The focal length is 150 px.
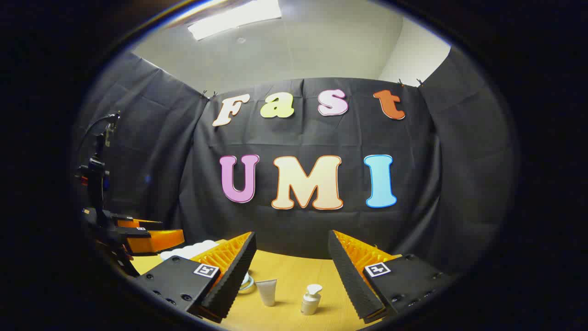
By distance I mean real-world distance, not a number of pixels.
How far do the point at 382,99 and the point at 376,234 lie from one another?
3.249ft

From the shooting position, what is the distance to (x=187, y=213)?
87.0 cm

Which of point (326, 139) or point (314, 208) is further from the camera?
point (326, 139)

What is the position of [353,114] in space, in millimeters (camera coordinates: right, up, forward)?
(387, 410, 830)

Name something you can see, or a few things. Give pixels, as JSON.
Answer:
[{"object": "small white pump bottle", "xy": [311, 299]}, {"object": "suitcase", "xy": [188, 250]}, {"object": "tube", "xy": [267, 292]}]

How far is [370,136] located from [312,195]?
0.510 m

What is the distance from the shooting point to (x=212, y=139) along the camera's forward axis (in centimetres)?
100.8

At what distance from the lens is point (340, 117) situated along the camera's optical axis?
855mm

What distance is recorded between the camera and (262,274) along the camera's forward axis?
50.3cm

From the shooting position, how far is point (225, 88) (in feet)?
5.628

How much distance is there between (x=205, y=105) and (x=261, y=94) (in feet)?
2.307

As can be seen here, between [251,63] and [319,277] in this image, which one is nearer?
[319,277]

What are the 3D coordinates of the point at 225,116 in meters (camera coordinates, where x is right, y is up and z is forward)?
(-0.592, 0.527, 1.094)

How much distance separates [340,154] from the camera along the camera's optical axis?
0.766m

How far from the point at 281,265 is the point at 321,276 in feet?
0.719

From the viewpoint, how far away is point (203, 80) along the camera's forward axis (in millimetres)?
1639

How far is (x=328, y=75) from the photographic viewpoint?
5.659 feet
